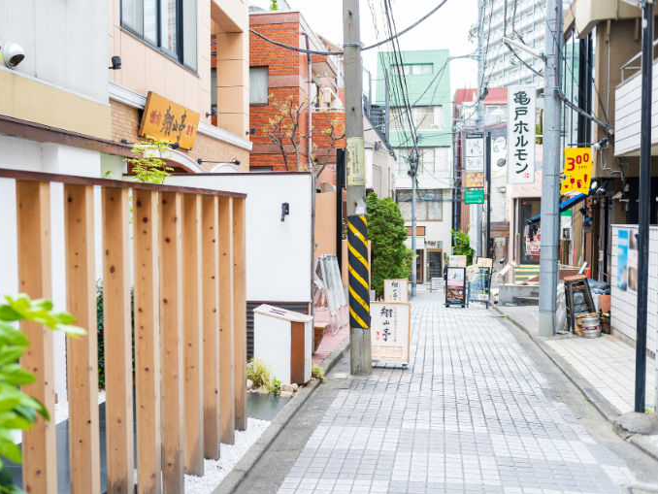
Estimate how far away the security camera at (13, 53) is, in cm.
682.4
